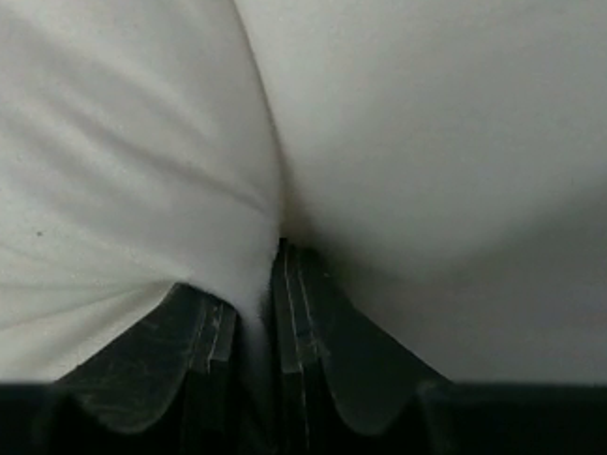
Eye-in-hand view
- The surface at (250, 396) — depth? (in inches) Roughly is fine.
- Maybe 4 inches.
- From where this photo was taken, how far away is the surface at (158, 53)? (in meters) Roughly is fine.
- Depth: 0.13 meters.
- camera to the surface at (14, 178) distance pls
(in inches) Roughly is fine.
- I'd estimate 5 inches.
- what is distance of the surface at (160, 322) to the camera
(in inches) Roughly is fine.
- Depth: 4 inches.
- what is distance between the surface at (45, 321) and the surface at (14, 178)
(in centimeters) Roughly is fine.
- Best guess: 3 centimeters.
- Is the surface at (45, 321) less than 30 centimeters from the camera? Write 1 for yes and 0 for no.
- 1
